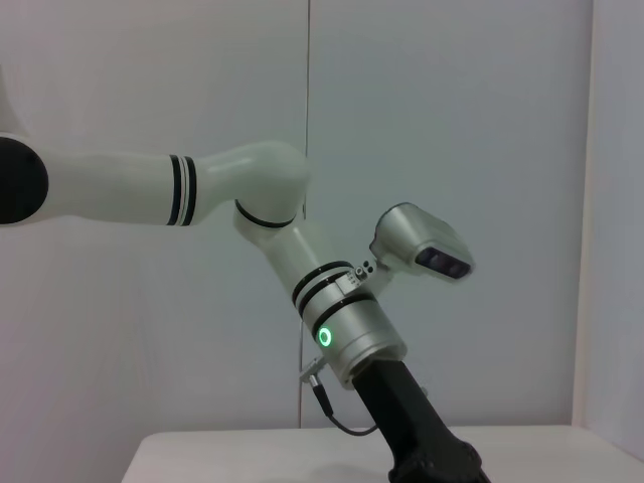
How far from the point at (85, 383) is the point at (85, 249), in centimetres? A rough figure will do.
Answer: Approx. 16 cm.
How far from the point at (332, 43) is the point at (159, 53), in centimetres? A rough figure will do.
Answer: Approx. 20 cm.
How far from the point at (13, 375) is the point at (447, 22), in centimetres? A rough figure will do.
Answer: Approx. 66 cm.
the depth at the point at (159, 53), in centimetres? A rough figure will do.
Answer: Approx. 71 cm.
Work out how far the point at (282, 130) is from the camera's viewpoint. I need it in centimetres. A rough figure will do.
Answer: Approx. 73 cm.
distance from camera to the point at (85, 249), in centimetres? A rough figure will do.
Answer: Approx. 71 cm.
